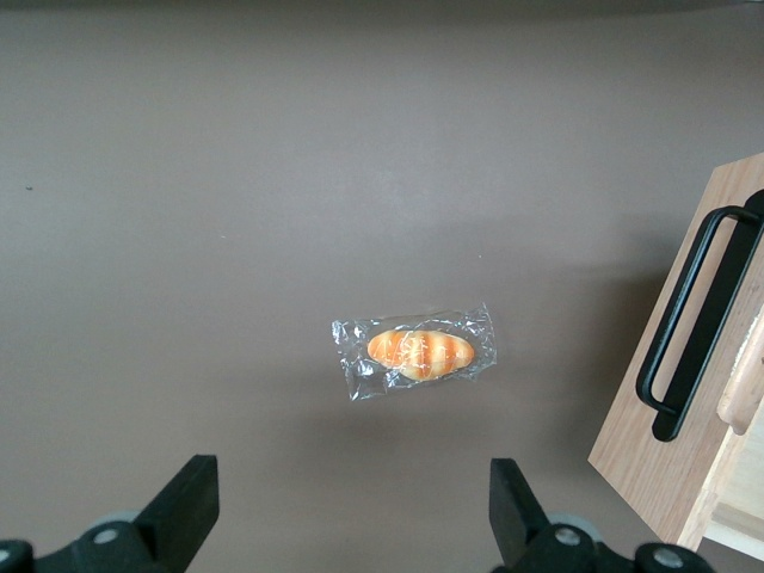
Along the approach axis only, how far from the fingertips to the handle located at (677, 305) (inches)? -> About 7.4 inches.
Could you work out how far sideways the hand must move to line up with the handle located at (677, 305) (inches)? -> 9.2 inches right, approximately.
